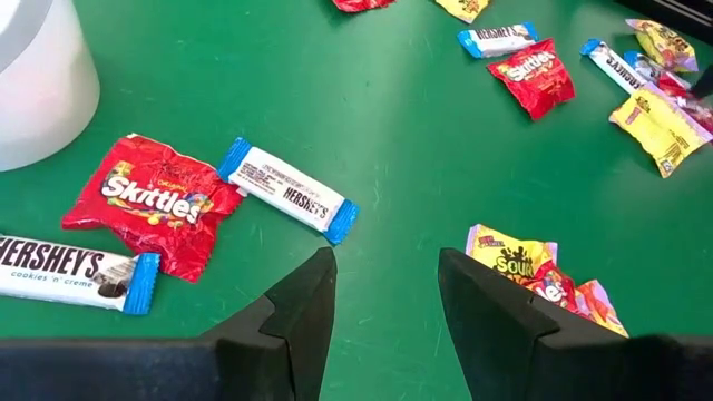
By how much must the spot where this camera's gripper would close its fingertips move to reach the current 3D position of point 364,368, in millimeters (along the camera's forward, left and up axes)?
(110, 6, -81)

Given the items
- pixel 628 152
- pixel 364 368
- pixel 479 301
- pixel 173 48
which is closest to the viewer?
pixel 479 301

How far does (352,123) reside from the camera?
0.922 feet

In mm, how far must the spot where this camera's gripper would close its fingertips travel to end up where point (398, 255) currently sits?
144

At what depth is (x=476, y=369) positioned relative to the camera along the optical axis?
3.20 inches

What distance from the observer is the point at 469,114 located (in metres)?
0.315

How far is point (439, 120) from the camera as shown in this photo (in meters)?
0.304

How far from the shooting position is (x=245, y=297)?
216mm

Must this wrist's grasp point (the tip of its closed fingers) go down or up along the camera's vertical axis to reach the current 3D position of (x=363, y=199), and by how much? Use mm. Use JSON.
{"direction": "up", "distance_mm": 22}

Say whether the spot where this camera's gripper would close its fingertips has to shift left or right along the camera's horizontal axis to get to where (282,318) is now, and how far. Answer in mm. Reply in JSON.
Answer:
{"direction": "left", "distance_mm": 24}

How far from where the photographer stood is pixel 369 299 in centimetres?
23.5

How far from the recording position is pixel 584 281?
28.3cm

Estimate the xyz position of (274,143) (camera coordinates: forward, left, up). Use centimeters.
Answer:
(25.8, 6.0, 4.3)

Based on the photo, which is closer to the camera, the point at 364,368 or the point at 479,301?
the point at 479,301

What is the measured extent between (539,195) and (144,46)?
32.9cm

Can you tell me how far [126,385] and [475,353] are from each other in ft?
0.228

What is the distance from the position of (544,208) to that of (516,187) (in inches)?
1.14

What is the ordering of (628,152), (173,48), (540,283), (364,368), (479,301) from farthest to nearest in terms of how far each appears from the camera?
(628,152)
(173,48)
(540,283)
(364,368)
(479,301)

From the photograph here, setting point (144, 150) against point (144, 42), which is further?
point (144, 42)

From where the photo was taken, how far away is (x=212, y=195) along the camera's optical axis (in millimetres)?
227

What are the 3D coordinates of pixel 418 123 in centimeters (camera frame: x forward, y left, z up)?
(29.7, -4.9, 6.6)

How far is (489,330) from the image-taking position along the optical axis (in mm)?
75

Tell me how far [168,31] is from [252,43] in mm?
61

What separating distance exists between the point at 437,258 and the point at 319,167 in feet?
0.350

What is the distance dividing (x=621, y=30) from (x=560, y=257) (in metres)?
0.321

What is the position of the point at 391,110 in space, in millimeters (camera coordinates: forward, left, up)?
(295, -27, 76)

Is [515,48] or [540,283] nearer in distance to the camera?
[540,283]
